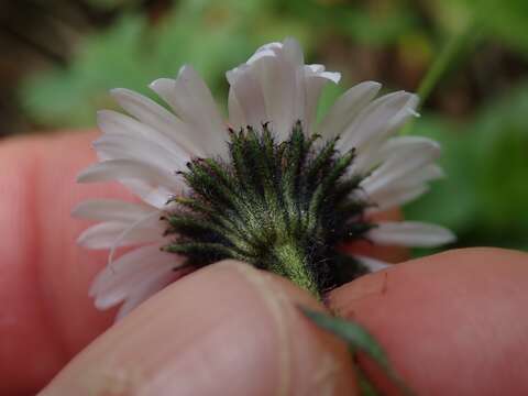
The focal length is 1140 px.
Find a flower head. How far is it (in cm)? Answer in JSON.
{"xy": [255, 177], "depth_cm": 9.2}
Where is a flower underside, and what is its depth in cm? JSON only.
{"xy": [273, 209], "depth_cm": 9.1}
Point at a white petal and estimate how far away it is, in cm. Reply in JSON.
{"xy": [131, 174], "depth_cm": 9.3}
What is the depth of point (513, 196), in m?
0.14
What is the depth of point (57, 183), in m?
0.11
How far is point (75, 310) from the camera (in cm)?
11.0
